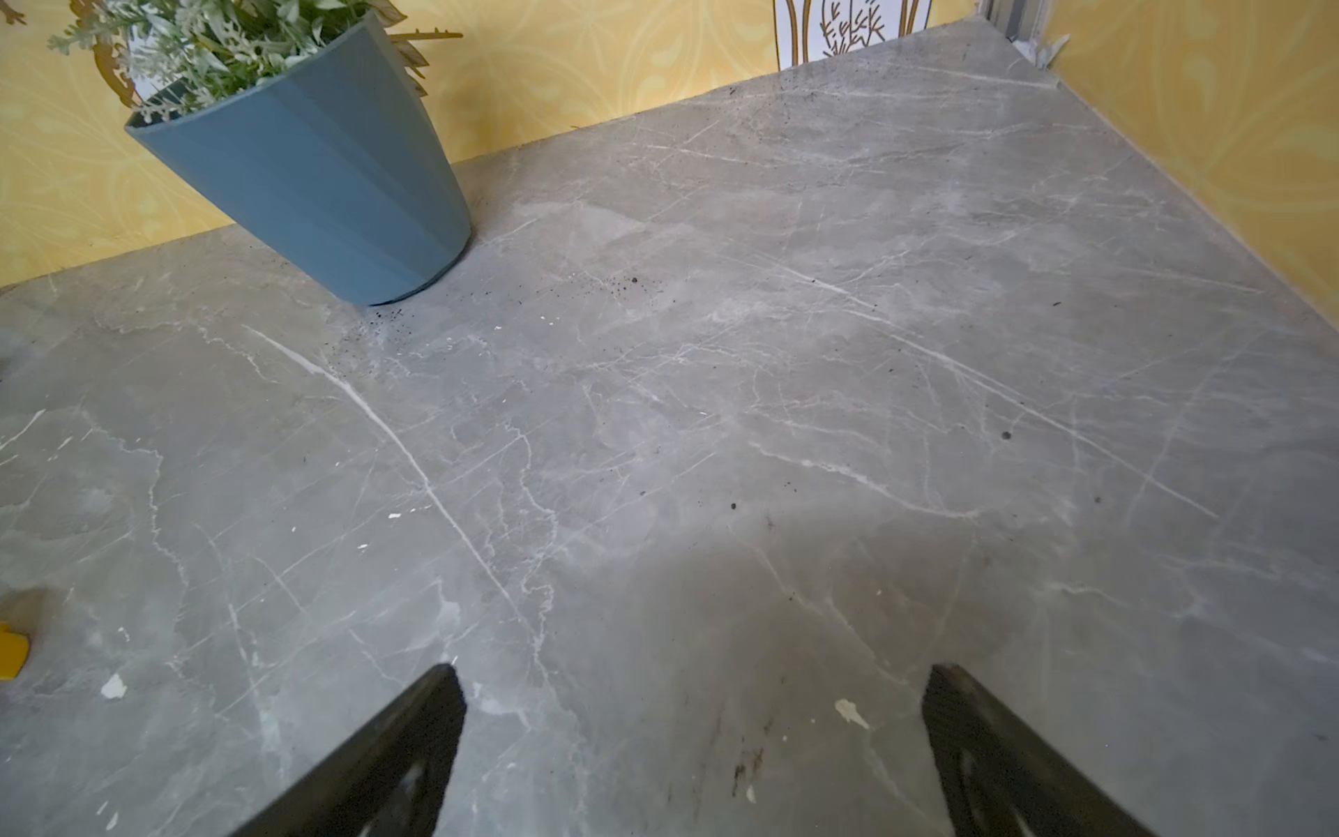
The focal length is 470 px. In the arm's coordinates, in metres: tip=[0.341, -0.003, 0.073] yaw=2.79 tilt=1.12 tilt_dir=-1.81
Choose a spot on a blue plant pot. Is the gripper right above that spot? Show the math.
Blue plant pot: pixel (312, 166)
Spot straight below the gripper: (737, 732)
Gap right in the picture ≈ -0.201 m
Gap up in the picture ≈ 0.233 m
Picture right, in the arm's axes = (cos(yaw), sin(yaw)) = (cos(2.79), sin(2.79)) = (-0.939, 0.344)
Picture up, in the arm's axes = (-sin(yaw), cos(yaw)) = (-0.344, -0.939)
Move = gap right × picture right + gap up × picture up = -0.201 × (-0.939, 0.344) + 0.233 × (-0.344, -0.939) = (0.109, -0.288) m
Target = tip + move = (0.341, -0.003) + (0.109, -0.288) = (0.450, -0.291) m
Distance to move = √(0.109² + (-0.288)²) = 0.308 m
Lined up (within 0.02 m)? 0.308 ≥ 0.02, so no
